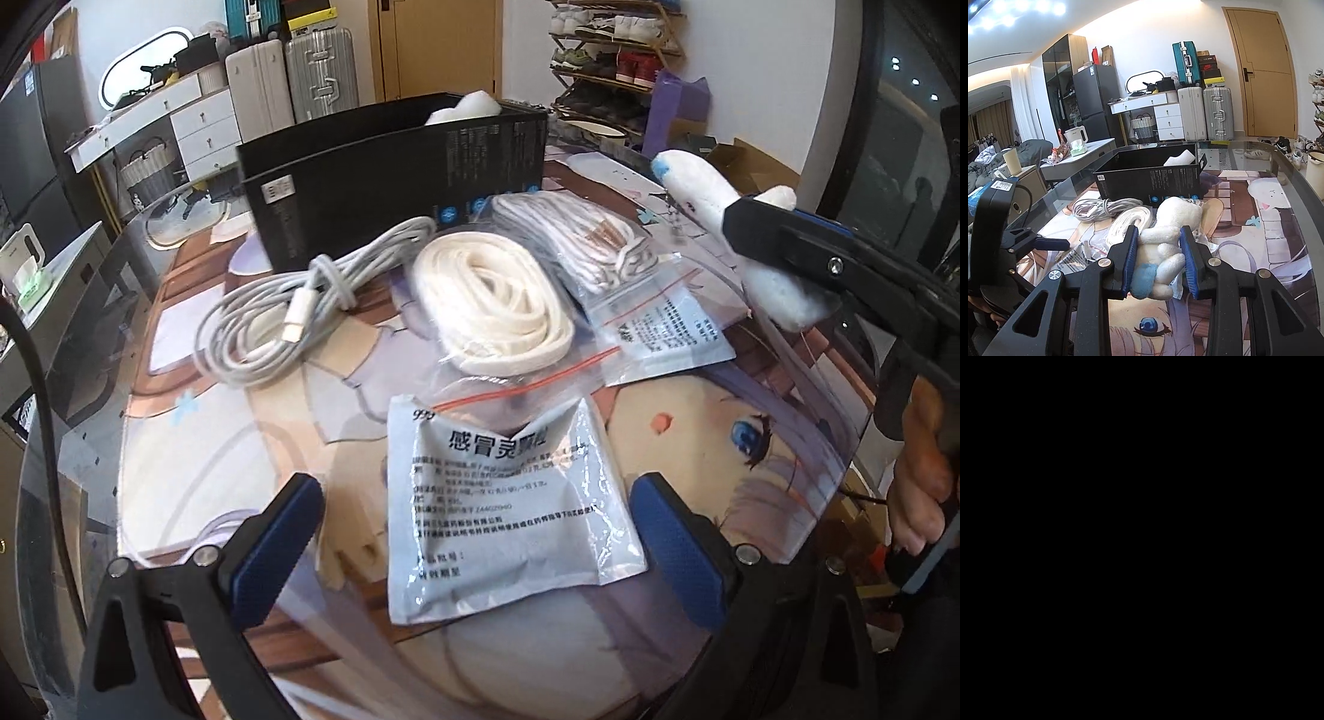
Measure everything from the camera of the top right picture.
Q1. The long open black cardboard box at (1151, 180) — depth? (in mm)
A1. 259

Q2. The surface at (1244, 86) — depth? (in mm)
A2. 1849

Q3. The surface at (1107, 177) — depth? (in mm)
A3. 278

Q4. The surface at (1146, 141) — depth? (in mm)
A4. 2407

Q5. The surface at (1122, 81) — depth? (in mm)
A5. 2460

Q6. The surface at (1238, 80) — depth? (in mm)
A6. 1844

